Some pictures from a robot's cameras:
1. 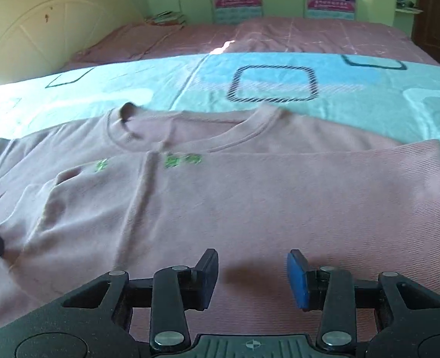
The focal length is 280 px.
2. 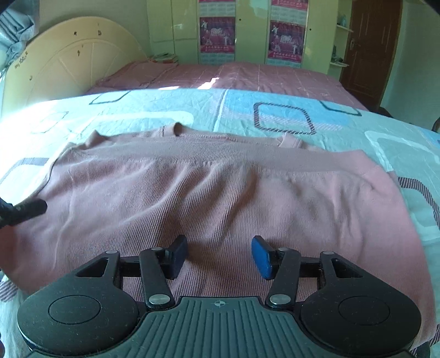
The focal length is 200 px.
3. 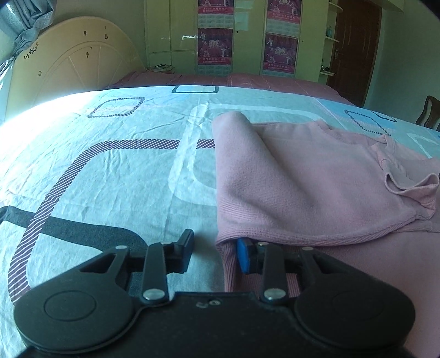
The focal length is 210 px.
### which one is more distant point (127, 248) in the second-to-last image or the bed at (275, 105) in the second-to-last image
the bed at (275, 105) in the second-to-last image

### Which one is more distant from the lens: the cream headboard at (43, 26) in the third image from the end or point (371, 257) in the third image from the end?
the cream headboard at (43, 26) in the third image from the end

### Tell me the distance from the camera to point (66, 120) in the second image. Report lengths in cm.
about 37.7cm

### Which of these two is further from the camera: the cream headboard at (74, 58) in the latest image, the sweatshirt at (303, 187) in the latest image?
the cream headboard

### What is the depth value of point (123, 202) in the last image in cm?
about 18.3cm

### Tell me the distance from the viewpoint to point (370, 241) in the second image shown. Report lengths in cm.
about 17.1cm

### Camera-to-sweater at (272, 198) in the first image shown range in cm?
about 20.5cm

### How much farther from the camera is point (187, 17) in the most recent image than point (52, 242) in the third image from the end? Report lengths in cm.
147.0cm

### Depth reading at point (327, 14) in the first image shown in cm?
about 191.6cm

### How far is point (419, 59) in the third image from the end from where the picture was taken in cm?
about 90.7cm

